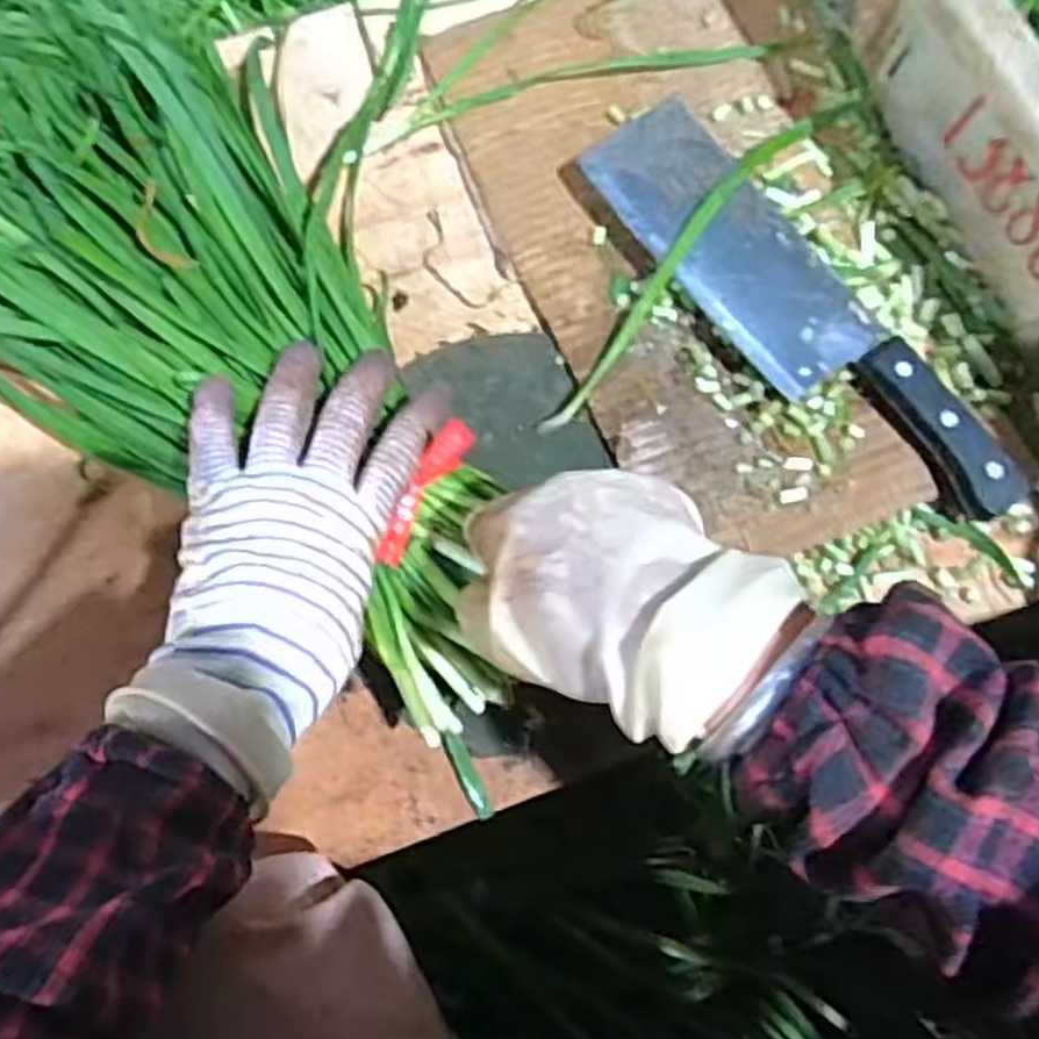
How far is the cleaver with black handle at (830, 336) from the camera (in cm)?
46.6
